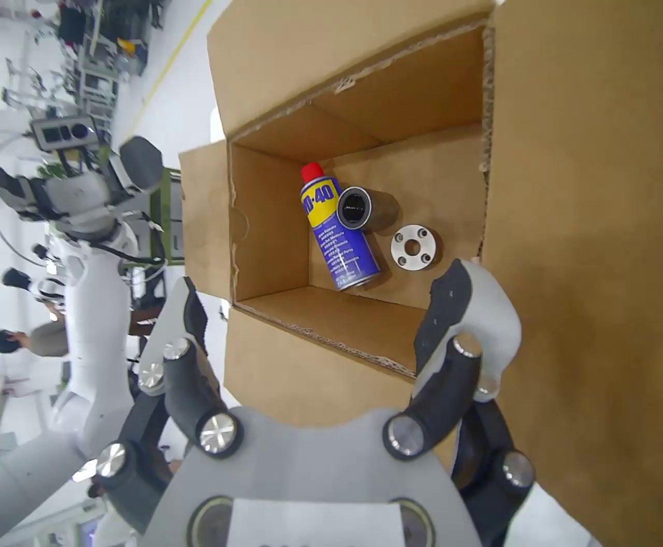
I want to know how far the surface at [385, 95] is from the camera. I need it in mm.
About 213 millimetres

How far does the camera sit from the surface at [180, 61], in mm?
About 2390 millimetres

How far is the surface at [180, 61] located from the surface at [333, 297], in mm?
About 3263 millimetres

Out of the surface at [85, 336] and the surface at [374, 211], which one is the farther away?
The surface at [85, 336]

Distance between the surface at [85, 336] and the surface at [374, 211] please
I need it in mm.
About 435 millimetres

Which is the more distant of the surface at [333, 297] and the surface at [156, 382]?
The surface at [333, 297]

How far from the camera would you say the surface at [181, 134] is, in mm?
About 2437 millimetres

